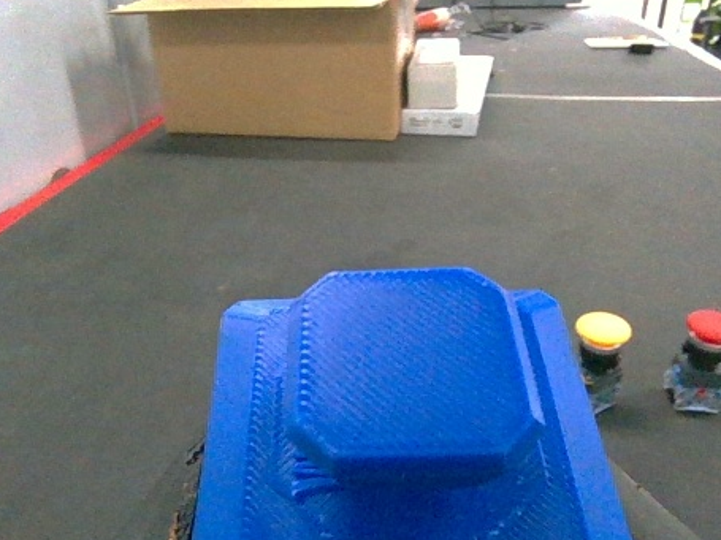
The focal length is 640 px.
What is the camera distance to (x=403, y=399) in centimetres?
6.4

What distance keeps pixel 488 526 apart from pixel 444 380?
1.6cm

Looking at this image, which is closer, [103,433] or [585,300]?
[103,433]

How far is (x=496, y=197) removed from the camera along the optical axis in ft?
3.118

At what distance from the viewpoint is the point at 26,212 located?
3.116ft

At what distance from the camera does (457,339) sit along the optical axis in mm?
70

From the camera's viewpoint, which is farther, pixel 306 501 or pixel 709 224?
pixel 709 224

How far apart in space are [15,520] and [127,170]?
76.7cm

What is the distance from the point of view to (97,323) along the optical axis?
668mm

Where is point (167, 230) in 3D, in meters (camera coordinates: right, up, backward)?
(-0.268, 0.055, -0.880)

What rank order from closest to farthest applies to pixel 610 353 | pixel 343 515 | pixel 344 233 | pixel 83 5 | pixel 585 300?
1. pixel 343 515
2. pixel 610 353
3. pixel 585 300
4. pixel 344 233
5. pixel 83 5

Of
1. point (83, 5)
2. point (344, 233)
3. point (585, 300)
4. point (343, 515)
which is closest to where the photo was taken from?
point (343, 515)

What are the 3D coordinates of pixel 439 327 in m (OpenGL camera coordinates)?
(0.009, -0.006, -0.071)

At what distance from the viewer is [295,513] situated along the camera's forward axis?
66 mm

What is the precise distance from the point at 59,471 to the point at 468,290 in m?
0.498

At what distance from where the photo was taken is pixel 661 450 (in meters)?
0.486

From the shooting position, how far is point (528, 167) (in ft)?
3.508

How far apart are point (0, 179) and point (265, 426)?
1.034 metres

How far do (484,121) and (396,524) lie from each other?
1304 mm

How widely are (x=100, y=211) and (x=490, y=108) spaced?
840 mm

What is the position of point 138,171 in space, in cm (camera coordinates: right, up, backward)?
(-38.2, 16.9, -109.2)

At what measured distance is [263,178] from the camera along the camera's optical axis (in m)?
1.042

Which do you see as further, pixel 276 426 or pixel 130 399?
pixel 130 399
